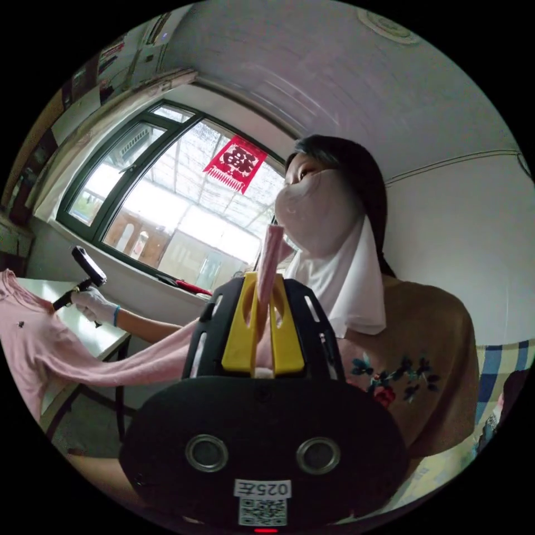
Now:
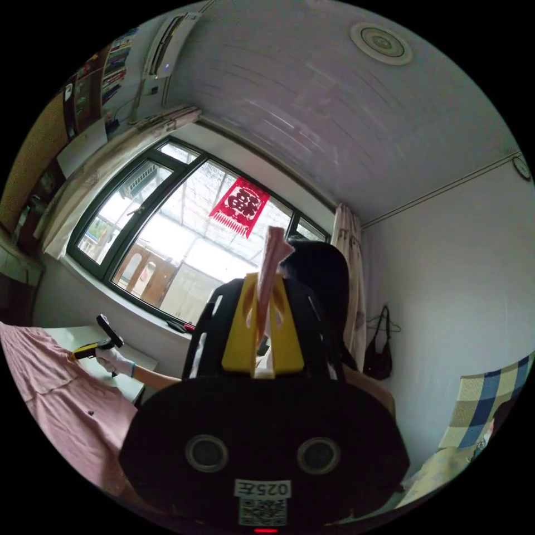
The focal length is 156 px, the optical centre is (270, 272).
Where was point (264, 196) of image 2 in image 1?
[262, 154]
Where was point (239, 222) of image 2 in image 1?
[235, 178]
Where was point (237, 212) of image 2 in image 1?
[232, 169]
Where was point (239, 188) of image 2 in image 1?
[235, 146]
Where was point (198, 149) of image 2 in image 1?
[193, 109]
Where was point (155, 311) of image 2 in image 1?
[146, 268]
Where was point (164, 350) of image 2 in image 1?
[154, 305]
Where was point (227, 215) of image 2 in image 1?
[222, 171]
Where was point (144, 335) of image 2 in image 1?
[132, 290]
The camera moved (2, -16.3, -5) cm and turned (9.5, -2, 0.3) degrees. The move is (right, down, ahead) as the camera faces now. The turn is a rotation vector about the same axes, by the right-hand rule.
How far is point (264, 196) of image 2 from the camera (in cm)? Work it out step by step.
Match in image 1: (262, 154)
Lens distortion: too large to triangulate
Depth by eye ≈ 172.0 cm
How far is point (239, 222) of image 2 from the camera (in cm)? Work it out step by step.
Match in image 1: (235, 178)
Lens distortion: too large to triangulate
Depth by eye ≈ 152.6 cm
